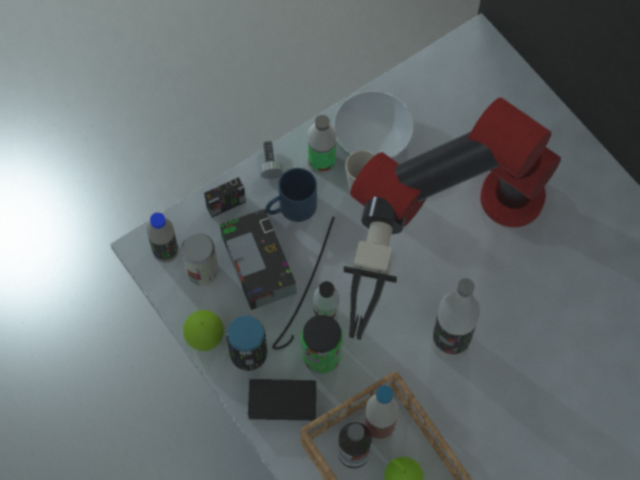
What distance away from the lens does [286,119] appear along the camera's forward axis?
11.710 feet

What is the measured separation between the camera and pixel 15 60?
11.958 ft

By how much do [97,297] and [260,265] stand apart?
0.895m

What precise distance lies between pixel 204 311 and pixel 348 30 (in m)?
1.401

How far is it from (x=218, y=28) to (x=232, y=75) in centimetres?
16.2

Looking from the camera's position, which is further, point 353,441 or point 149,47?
point 149,47

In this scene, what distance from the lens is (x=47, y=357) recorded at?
3282mm

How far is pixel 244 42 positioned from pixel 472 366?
1469 millimetres

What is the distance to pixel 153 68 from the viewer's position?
363.6cm

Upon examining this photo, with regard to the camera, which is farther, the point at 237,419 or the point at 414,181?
the point at 237,419

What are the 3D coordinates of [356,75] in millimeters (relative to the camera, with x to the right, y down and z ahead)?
(102, -461, 3628)

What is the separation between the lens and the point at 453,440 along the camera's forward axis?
2.500 m

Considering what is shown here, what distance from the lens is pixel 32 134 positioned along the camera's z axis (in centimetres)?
354.7

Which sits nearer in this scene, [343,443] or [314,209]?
[343,443]

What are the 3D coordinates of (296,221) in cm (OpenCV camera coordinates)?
(-4.9, -3.8, 269.0)

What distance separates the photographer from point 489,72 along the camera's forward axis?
284.2 cm

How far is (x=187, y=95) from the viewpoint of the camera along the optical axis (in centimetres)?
360.0
